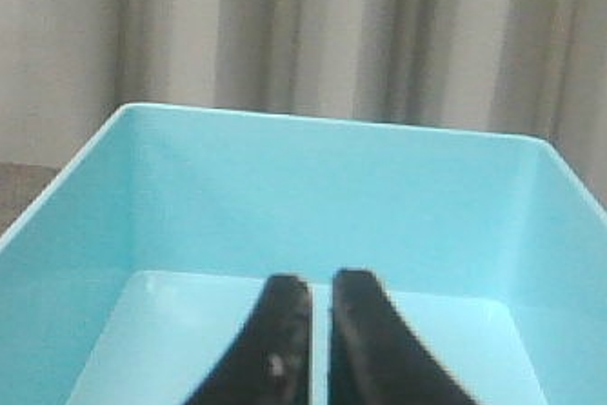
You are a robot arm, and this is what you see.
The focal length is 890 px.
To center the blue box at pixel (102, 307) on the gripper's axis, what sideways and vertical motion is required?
103 mm left, then 169 mm down
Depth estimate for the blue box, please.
about 446 mm
